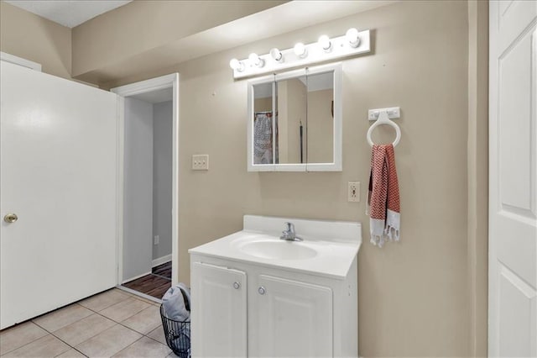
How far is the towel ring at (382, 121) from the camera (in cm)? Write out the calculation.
Edge pixels: (385, 109), (370, 146)
Physical size: about 21.1 cm
Apparent size = sqrt((385 - 370)^2 + (146 - 109)^2) = 40 px
Focal length: about 270 px
Depth = focal length * physical size / apparent size = 270 * 21.1 / 40 = 142.4 cm
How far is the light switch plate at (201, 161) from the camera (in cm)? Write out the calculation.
Edge pixels: (191, 162), (209, 162)
Physical size: about 13.4 cm
Apparent size = 209 - 191 = 18 px
Depth = focal length * physical size / apparent size = 270 * 13.4 / 18 = 201.0 cm
